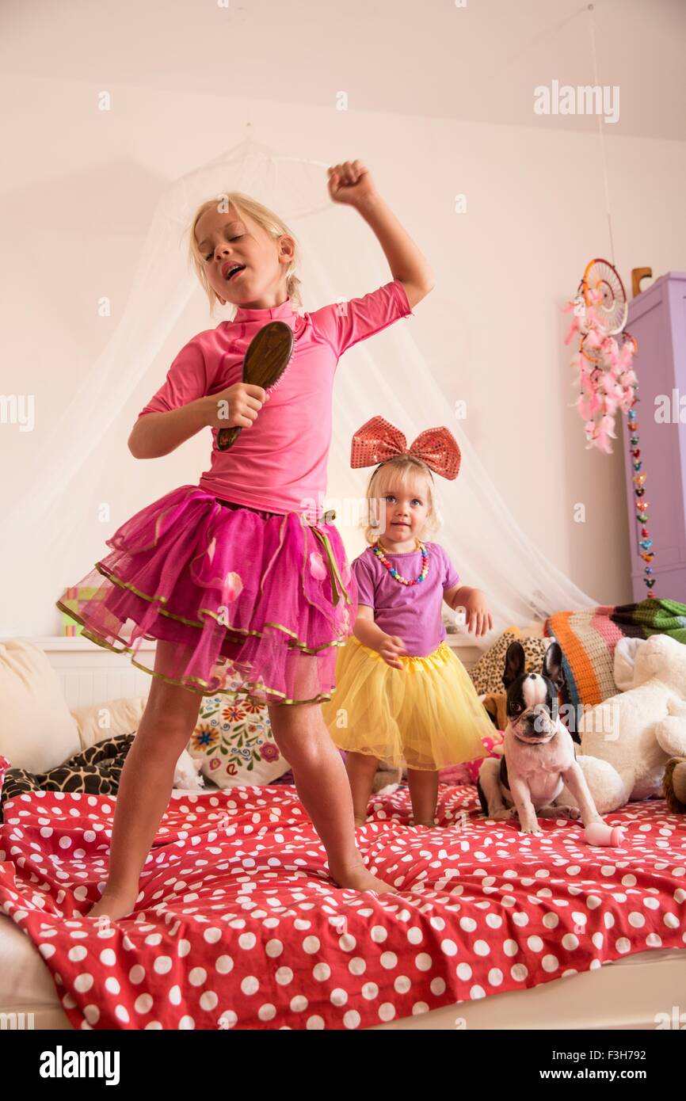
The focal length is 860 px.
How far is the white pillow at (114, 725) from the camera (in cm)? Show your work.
Opposite edges: (73, 717), (146, 698)
Real size ≈ 23.4 cm
Apparent size = sqrt((146 - 73)^2 + (717 - 698)^2) = 75 px
Depth = focal length * real size / apparent size = 860 * 23.4 / 75 = 268.3 cm
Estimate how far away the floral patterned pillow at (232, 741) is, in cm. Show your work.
Opposite edges: (188, 750), (279, 750)
Real size ≈ 27.5 cm
Apparent size = 279 - 188 = 91 px
Depth = focal length * real size / apparent size = 860 * 27.5 / 91 = 259.9 cm
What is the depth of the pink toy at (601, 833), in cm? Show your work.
Opposite edges: (584, 834), (623, 835)
Real size ≈ 6.9 cm
Apparent size = sqrt((623 - 584)^2 + (835 - 834)^2) = 39 px
Depth = focal length * real size / apparent size = 860 * 6.9 / 39 = 152.2 cm
